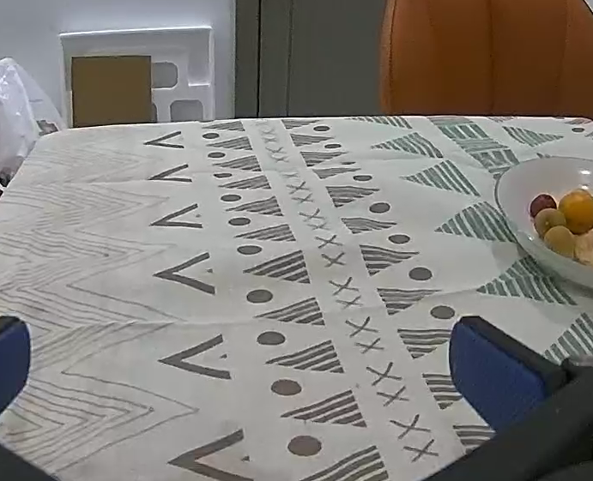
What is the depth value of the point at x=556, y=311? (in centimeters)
About 45.1 cm from the camera.
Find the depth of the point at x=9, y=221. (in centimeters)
Somewhere near 52.0 cm.
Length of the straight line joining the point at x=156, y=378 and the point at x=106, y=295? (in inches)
Approximately 3.5 in.
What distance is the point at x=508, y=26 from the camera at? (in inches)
It's about 39.6 in away.
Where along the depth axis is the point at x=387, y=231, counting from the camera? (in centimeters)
53.6 cm, roughly.
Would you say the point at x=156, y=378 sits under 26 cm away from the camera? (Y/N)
N
